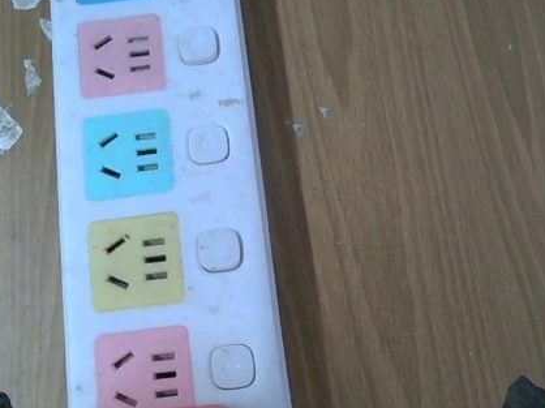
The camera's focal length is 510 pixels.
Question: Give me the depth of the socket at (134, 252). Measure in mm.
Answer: Approx. 187 millimeters.

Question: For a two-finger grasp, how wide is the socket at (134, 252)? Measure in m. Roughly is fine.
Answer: Approx. 0.03 meters.

